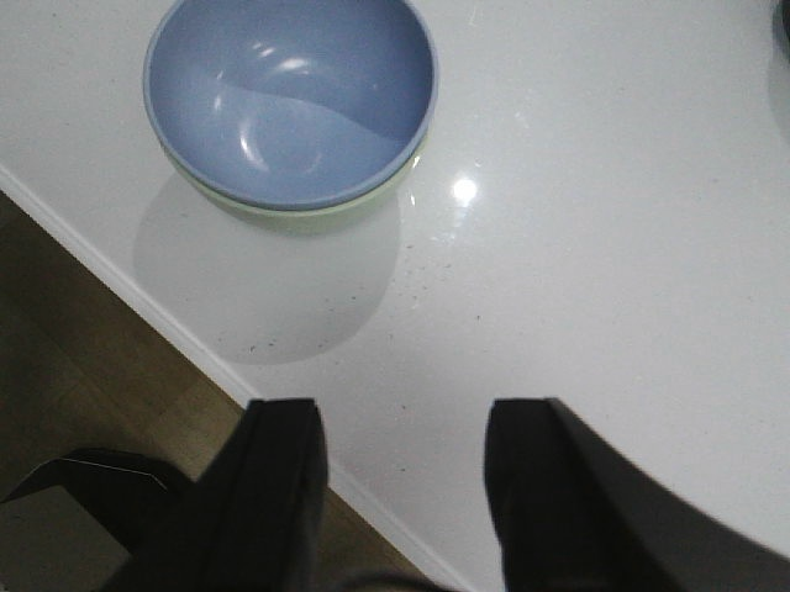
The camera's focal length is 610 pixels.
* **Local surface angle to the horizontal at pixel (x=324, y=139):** 7 deg
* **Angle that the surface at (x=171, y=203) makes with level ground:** 0 deg
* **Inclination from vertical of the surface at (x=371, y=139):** 62 deg
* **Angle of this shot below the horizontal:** 67 deg
